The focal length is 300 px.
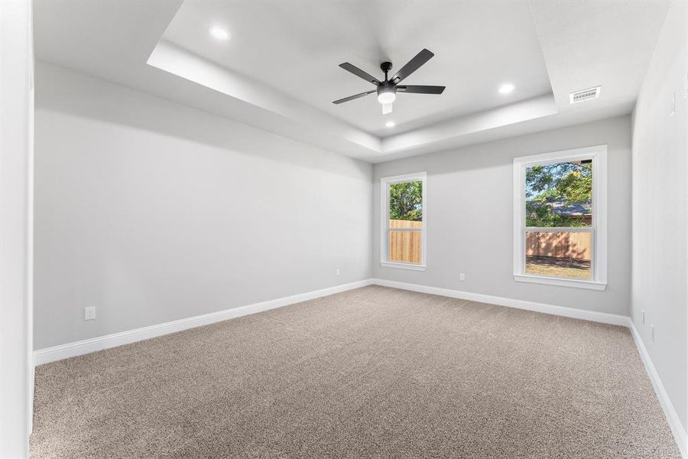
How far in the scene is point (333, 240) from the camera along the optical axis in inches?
205

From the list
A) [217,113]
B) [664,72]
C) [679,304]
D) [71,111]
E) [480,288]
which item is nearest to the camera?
[679,304]

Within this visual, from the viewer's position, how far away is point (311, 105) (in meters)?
3.97

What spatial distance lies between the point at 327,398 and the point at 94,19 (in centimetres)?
299

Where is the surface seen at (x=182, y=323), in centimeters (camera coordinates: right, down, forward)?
(-175, 101, 328)

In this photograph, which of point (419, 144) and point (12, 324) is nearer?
point (12, 324)

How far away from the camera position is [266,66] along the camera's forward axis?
3.05 m

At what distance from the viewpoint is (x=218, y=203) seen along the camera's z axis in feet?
11.9

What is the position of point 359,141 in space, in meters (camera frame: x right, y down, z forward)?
(0.25, -1.39, 4.84)

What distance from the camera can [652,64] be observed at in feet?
7.72

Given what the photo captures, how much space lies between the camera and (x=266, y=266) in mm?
4152

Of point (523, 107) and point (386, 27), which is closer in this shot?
point (386, 27)

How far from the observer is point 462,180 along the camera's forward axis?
4.86 meters

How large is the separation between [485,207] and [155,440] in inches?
181

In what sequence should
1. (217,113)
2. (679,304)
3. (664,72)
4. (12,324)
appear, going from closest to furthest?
(12,324) → (679,304) → (664,72) → (217,113)

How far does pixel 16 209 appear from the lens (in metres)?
0.88

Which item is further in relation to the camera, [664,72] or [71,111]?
[71,111]

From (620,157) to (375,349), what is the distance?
11.9 feet

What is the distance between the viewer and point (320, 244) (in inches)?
195

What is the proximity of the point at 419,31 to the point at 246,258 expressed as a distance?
310cm

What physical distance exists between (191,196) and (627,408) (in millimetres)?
4068

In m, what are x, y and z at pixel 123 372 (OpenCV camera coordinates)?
(-1.69, 1.10, 2.32)

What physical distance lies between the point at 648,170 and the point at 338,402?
9.97 feet
